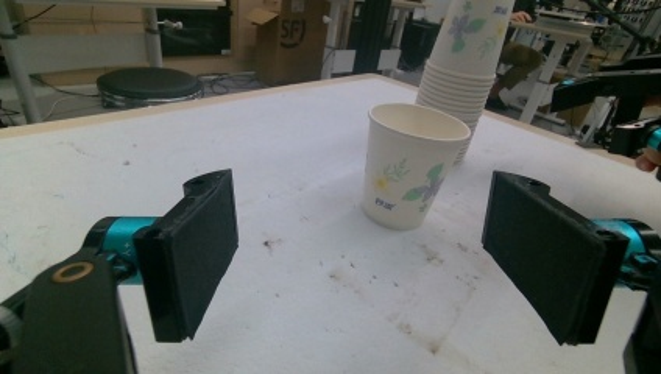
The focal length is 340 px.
Prompt: width of the cup less than 8cm?
Response: Yes

Prompt: Seen from the wrist camera, is moving the cardboard box at (287, 19) toward the cup a move to the right or to the left?
Response: Right

Prompt: If someone dragged the cardboard box at (287, 19) to the cup, would that drag bring the object closer to the camera or farther from it?
Response: Closer

Prompt: In image coordinates, must the cup move up or down to reach the cardboard box at (287, 19)?
Response: Up

